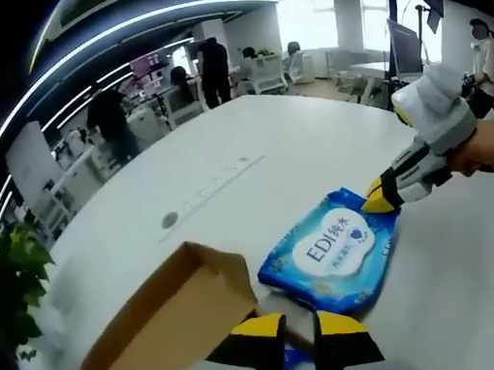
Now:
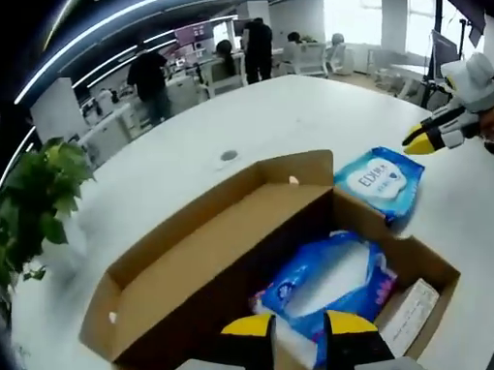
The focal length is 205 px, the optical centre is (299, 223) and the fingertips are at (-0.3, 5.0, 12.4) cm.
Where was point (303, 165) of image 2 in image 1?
[222, 266]
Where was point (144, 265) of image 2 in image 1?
[112, 359]
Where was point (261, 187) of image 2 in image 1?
[196, 272]
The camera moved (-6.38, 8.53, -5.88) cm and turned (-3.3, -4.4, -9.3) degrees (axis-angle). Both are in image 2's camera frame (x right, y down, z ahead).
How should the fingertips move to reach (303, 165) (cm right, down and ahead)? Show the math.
In image 1: (222, 266)
Lens distortion: small
With the camera's turn undone = (222, 266) rotated by (3.3, 4.4, 9.3) degrees = (235, 242)
Shift in y = 242 - 165 = 77 px
Pixels from centre = 242 - 223 = 19 px
Depth = (focal length * move down - pixels from centre * move ahead) / shift = (205 * 8.53 - 19 * (-5.88)) / 77 = (1748.65 - (-111.72)) / 77 = 1860.37 / 77 = 24.2 cm
Right of the camera ~ 0.4 cm
Down from the camera ~ -7.0 cm
From the fingertips = (right, down, depth) - fingertips = (0.4, -7.0, 24.2) - (-0.3, 5.0, 12.4) = (0.7, -12.0, 11.8) cm
Is that point where the fingertips would close? no
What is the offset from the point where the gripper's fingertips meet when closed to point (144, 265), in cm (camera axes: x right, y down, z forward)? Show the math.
In image 1: (112, 359)
Lens distortion: too large to triangulate
Depth by eye ~ 22.8 cm
Right of the camera ~ -22.3 cm
Down from the camera ~ 6.2 cm
From the fingertips = (right, down, depth) - fingertips = (-22.3, 6.2, 22.8) - (-0.3, 5.0, 12.4) = (-22.0, 1.2, 10.4) cm
Is that point where the fingertips would close? no
